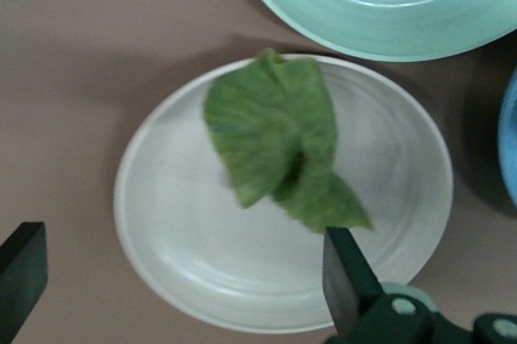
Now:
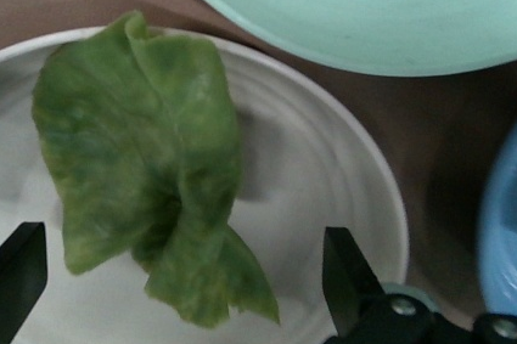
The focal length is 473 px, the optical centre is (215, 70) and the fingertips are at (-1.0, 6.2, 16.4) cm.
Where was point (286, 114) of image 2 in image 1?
[359, 94]
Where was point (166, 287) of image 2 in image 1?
[301, 209]
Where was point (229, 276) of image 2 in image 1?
[337, 203]
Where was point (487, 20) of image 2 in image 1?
[476, 17]
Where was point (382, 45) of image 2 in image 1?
[413, 43]
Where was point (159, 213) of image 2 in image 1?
[289, 165]
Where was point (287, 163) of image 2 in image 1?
[364, 124]
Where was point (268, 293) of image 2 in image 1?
[363, 213]
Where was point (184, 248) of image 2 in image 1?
[310, 182]
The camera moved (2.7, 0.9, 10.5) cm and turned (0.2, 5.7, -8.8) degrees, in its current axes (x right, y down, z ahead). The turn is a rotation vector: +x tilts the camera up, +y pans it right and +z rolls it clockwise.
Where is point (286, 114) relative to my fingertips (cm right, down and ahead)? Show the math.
Match in image 1: (359, 94)
Lens distortion: small, but the point shifts too little to triangulate reliably
Depth by eye ≈ 16.4 cm
Right of the camera = (x − centre x) × depth ÷ focal length = (286 − 215) × 16.4 ÷ 473 = 2.5 cm
Down from the camera = (y − centre y) × depth ÷ focal length = (114 − 70) × 16.4 ÷ 473 = 1.5 cm
From the fingertips = (right, down, depth) − fingertips = (2.5, 1.5, 16.4) − (-1.0, 6.2, 16.4) = (3.5, -4.7, 0.0) cm
If I closed now, would that point be between the fingertips? no
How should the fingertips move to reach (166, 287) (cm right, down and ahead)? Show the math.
Match in image 1: (301, 209)
Lens distortion: small
With the camera's turn undone = (301, 209) rotated by (-0.2, -5.7, 8.8) degrees = (231, 217)
Disparity in y = 217 − 287 = -70 px
Pixels from centre = 217 − 70 = 147 px
Depth = (focal length × move down − pixels from centre × move ahead) ÷ disparity = (473 × 0.9 − 147 × 10.5) ÷ (-70) = (425.7 − 1543.5) ÷ (-70) = -1117.8 ÷ (-70) = 16.0 cm
Right of the camera = (x − centre x) × depth ÷ focal length = (166 − 215) × 16.0 ÷ 473 = -1.7 cm
Down from the camera = (y − centre y) × depth ÷ focal length = (287 − 70) × 16.0 ÷ 473 = 7.3 cm
From the fingertips = (right, down, depth) − fingertips = (-1.7, 7.3, 16.0) − (-1.0, 6.2, 16.4) = (-0.7, 1.1, -0.4) cm
If I closed now, would that point be between the fingertips? maybe
